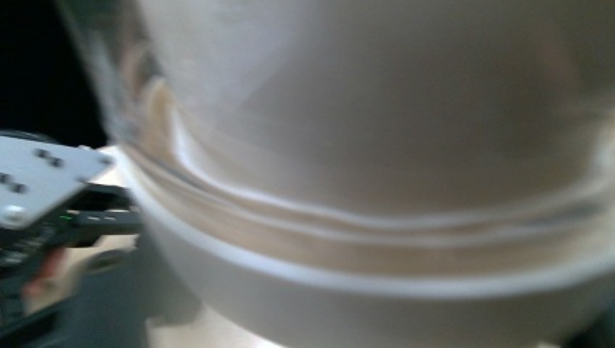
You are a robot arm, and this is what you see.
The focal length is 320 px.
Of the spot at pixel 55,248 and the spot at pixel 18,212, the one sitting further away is the spot at pixel 55,248.
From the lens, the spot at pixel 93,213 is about 22 cm away.
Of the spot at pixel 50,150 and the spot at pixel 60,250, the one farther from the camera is the spot at pixel 60,250.
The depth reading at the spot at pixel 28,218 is 16 cm.
